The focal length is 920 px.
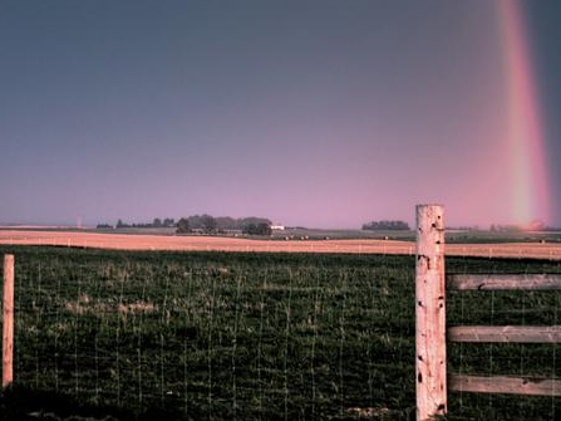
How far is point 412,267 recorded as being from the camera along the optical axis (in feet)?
167

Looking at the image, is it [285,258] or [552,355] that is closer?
[552,355]

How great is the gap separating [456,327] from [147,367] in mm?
9108

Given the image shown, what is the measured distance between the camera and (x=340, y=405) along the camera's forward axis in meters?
13.3

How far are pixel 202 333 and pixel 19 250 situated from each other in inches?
2074

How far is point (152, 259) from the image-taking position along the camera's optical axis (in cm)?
5607

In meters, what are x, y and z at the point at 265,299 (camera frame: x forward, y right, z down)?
(29.20, -0.46, 2.77)

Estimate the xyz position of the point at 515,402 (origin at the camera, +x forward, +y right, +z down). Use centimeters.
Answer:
(1347, 338, 275)

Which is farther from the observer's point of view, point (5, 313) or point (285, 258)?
point (285, 258)

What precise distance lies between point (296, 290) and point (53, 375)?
1639cm

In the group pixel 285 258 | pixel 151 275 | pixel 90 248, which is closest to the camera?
pixel 151 275

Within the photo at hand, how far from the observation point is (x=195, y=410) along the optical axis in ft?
42.4

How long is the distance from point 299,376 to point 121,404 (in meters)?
3.79

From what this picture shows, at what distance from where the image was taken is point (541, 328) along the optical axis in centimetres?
859

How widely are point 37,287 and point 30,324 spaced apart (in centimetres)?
1068

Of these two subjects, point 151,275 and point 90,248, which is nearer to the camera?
point 151,275

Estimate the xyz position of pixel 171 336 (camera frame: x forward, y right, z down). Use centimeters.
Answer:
(2121, -245, 281)

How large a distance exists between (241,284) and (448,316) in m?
12.6

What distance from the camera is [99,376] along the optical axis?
16.2 m

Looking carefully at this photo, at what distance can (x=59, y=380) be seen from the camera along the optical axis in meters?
16.0

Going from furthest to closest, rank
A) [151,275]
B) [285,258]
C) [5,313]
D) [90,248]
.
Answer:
[90,248] > [285,258] > [151,275] > [5,313]

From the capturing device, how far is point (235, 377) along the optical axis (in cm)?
1602

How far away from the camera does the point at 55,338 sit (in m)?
21.0
